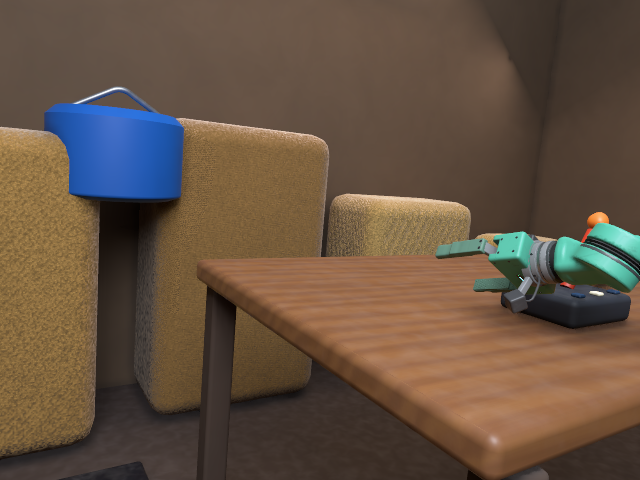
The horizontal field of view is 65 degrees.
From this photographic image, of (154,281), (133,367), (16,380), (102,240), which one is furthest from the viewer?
(133,367)

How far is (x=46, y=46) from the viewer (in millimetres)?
1840

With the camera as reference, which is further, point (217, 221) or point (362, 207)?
point (362, 207)

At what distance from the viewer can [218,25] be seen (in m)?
2.157

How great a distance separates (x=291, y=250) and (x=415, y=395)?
1.552m

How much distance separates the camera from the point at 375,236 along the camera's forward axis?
88.83 inches

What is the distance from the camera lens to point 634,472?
1835mm

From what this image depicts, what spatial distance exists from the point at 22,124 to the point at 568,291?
1.886 m

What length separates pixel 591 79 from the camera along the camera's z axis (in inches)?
123.58

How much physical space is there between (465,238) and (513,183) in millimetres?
1045

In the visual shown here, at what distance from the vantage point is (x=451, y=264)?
4.509 feet

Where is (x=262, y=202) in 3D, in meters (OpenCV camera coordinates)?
(-0.226, -0.148, 1.960)

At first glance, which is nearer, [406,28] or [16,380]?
[16,380]

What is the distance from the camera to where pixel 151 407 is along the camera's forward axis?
1.929 meters

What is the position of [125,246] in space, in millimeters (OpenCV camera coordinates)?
(-820, 27, 2100)

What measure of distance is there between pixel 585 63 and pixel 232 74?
2.321 metres

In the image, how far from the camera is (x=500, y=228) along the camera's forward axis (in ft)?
10.998

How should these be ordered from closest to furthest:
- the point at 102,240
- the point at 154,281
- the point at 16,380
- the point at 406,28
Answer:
the point at 16,380
the point at 154,281
the point at 102,240
the point at 406,28

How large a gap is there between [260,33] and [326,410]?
5.559ft

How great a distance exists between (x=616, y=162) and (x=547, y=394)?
117.06 inches

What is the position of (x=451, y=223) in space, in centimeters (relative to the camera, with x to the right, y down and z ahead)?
(65.4, -8.2, 247.5)

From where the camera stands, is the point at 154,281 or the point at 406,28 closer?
the point at 154,281

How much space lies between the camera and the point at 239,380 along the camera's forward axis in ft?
6.668
